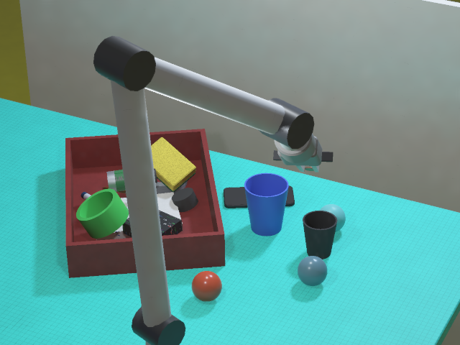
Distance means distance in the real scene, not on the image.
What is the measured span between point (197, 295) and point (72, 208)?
367 mm

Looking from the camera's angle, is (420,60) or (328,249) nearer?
(328,249)

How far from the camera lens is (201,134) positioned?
9.042 feet

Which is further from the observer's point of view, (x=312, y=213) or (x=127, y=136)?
(x=312, y=213)

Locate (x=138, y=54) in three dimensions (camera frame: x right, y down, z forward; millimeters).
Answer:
(-126, -163, 1767)

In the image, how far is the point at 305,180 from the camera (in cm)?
273.5

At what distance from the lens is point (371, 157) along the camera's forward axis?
2.95m

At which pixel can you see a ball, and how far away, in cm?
[206,286], 235.1 cm

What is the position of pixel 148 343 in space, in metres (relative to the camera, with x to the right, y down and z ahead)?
(-0.132, 0.278, 2.083)

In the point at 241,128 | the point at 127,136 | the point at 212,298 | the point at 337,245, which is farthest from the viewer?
the point at 241,128

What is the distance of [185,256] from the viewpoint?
2.46 meters

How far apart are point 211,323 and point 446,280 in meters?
0.46

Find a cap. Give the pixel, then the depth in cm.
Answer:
[185,199], 260.5 cm

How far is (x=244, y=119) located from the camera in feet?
6.27

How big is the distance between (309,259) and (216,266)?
0.19 metres

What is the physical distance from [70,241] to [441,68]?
89.8cm

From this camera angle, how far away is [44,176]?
276.0 centimetres

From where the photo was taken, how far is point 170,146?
268.3 centimetres

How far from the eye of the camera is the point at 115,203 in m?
2.49
